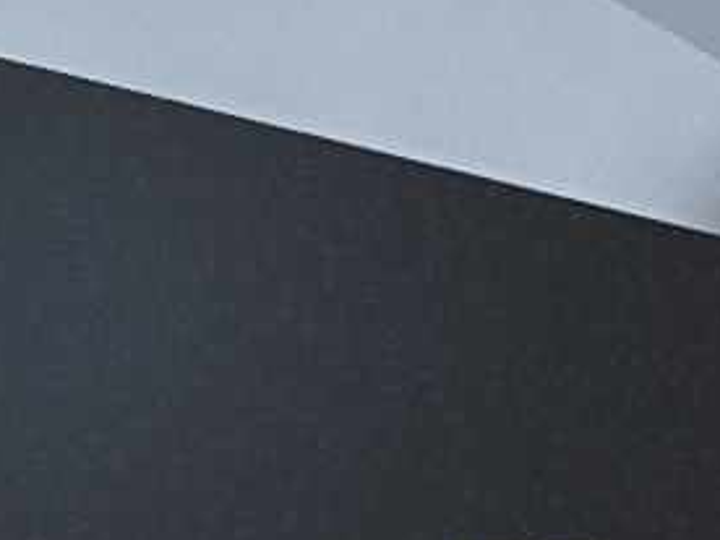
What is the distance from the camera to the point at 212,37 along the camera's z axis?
5.06 inches

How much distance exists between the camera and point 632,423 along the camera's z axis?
785mm

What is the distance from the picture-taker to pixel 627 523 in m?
0.801

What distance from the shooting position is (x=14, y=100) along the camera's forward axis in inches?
30.39

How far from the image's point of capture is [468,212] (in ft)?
2.502

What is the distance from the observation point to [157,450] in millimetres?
817

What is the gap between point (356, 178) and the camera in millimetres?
764

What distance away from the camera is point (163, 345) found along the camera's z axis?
80.0 centimetres

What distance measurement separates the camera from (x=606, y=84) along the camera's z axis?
12.6 centimetres
